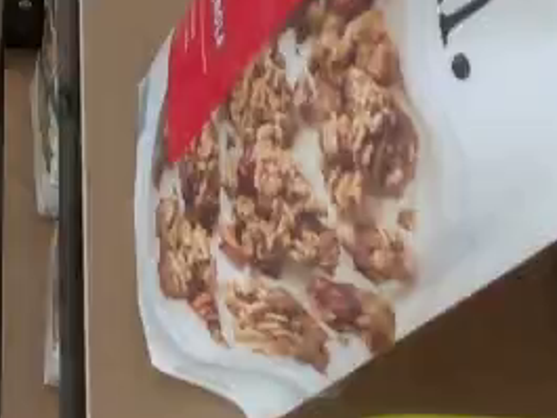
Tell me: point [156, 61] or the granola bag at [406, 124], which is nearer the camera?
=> The granola bag at [406, 124].
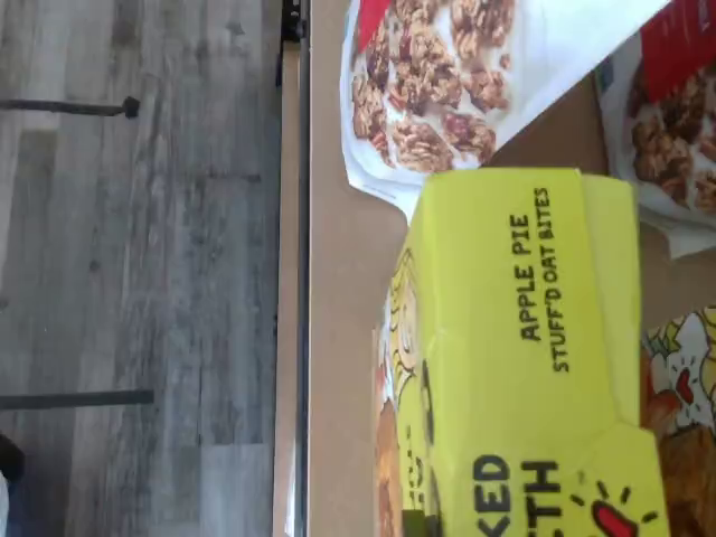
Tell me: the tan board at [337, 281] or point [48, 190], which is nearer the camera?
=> The tan board at [337, 281].
